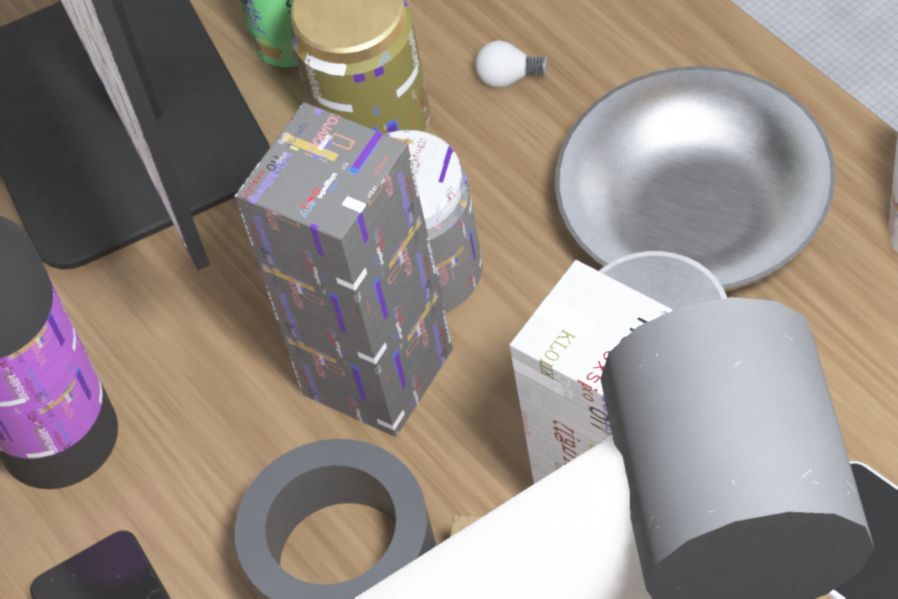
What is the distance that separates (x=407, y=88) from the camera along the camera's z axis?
1376 millimetres

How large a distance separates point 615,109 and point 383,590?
75.1 cm

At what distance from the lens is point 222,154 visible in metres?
1.428

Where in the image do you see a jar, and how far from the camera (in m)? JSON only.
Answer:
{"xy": [361, 62], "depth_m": 1.338}

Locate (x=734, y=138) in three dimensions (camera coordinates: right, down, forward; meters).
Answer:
(0.185, -0.105, 1.387)

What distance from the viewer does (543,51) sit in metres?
1.457

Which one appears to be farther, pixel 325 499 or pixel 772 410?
pixel 325 499

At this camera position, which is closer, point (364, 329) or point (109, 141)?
point (364, 329)

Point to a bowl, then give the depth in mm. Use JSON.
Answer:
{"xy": [697, 172], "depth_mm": 1382}

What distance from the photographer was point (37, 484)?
4.299 feet

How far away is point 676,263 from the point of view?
4.081 ft

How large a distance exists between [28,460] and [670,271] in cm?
39.9

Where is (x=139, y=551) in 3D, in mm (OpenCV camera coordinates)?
(-184, 150, 1274)

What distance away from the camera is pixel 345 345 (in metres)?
1.234

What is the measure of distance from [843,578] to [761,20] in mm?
2076

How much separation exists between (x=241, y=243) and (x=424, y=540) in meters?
0.281

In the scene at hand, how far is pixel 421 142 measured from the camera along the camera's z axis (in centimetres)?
129.2

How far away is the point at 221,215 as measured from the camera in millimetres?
1413

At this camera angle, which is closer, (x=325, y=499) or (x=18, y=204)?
(x=325, y=499)
